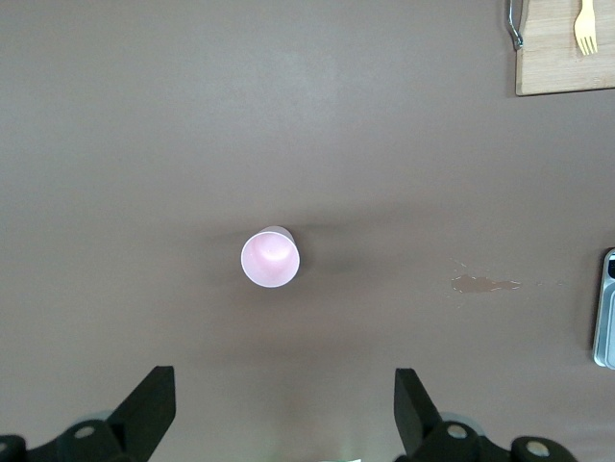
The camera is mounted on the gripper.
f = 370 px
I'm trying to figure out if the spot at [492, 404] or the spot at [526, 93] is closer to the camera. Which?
spot at [526, 93]

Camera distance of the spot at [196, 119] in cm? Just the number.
52.0

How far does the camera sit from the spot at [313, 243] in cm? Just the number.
56.8

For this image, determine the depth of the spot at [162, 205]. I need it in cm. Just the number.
54.9

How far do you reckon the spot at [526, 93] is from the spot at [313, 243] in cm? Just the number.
36.6

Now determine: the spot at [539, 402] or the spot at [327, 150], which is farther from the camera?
spot at [539, 402]

